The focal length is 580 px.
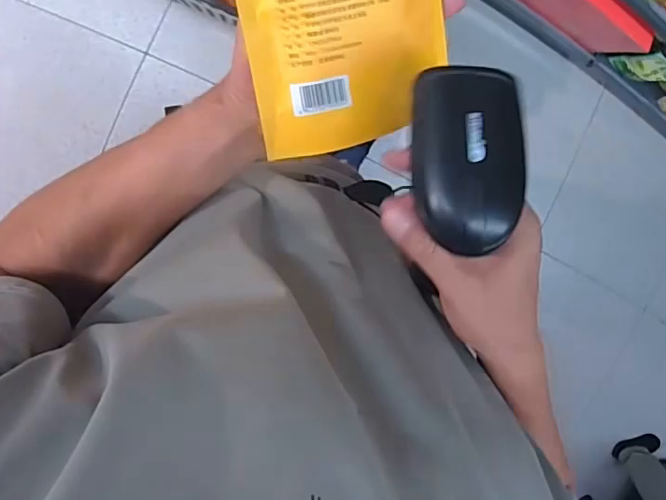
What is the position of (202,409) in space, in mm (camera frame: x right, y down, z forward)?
(-52, 65, 223)

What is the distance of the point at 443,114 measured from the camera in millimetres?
295

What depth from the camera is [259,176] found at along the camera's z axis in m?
0.422

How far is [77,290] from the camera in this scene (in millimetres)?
380

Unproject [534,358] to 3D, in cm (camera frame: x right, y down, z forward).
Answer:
(13.1, 7.0, 35.1)

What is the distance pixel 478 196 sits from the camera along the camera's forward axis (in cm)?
29.1

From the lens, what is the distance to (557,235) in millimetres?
1579

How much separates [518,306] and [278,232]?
166 mm

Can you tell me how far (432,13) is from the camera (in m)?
0.354

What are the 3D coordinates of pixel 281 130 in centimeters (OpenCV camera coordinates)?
(-3.1, -7.3, 34.6)

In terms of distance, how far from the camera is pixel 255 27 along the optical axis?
31.0 cm

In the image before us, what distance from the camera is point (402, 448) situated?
0.256 m

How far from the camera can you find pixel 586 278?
1.658m

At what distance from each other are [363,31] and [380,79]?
0.116 feet

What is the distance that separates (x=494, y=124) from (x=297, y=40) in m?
0.123
